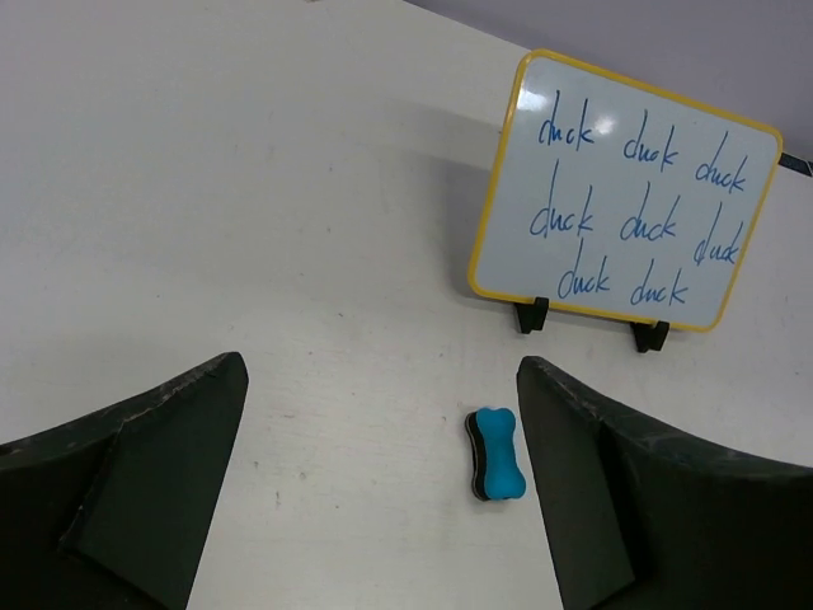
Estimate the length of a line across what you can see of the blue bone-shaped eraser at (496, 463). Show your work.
True span ≈ 6.8 cm
Opposite edges: (490, 410), (500, 498)
Span in the image = √((500 - 490)² + (498 - 410)²) = 89 px
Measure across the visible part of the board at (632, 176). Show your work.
True span ≈ 20.8 cm
Opposite edges: (598, 314), (654, 88)
Span in the image = √((654 - 598)² + (314 - 88)²) = 233 px
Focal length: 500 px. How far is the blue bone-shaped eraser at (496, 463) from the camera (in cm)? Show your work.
Depth = focal length · true span / span in the image = 500 · 6.8 / 89 = 38.2 cm
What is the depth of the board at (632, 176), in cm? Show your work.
Depth = focal length · true span / span in the image = 500 · 20.8 / 233 = 44.6 cm
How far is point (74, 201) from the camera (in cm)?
38.1
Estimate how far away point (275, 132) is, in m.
0.470
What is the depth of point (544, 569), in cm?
39.6
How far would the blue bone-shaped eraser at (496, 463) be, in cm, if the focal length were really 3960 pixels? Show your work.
Depth = focal length · true span / span in the image = 3960 · 6.8 / 89 = 302.6 cm
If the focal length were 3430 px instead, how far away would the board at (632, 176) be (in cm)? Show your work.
Depth = focal length · true span / span in the image = 3430 · 20.8 / 233 = 306.2 cm
